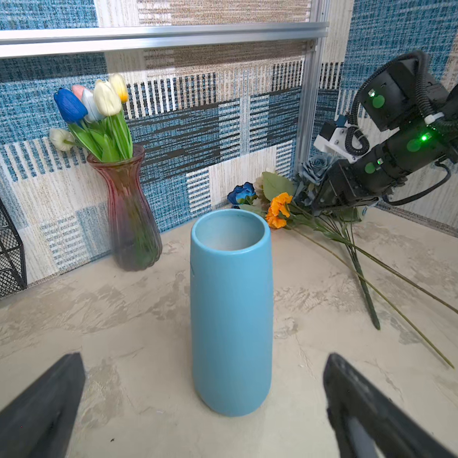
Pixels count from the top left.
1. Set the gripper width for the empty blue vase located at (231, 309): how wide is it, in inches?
3.1 inches.
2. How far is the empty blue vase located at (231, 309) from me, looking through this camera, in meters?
0.221 meters.
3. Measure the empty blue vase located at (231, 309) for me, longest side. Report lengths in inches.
8.7 inches.
